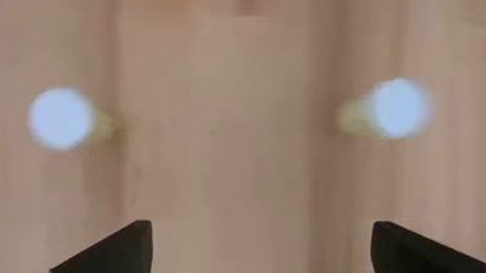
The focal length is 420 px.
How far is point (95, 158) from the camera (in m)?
0.245
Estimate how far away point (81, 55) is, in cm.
24.3
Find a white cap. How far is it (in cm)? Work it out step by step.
Location: (61, 111)
Edge pixels: (29, 119), (96, 119)
Size in the image = 96 - 29 = 67 px
Real size ≈ 2.9 cm
Distance from the camera = focal length × real size / size in the image = 420 × 2.9 / 67 = 18.2 cm
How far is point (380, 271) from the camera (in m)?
0.102
